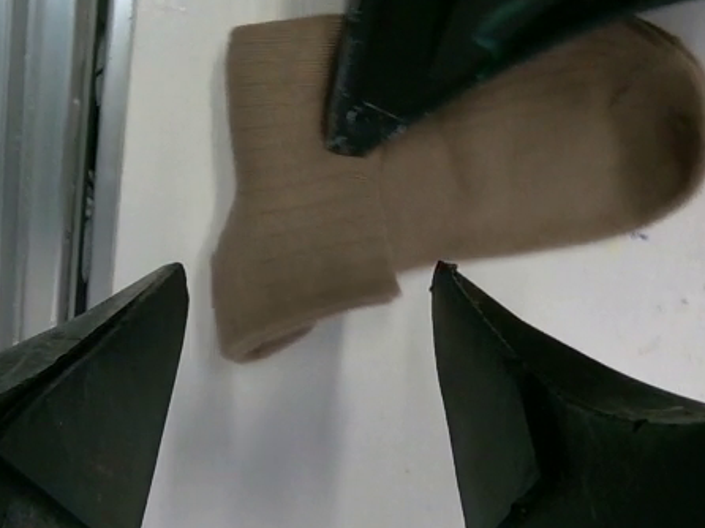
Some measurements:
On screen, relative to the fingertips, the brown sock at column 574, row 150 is higher.
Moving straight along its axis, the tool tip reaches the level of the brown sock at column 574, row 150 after 7 cm.
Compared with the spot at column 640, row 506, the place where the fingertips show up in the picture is higher.
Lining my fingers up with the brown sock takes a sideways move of 9 cm to the right.
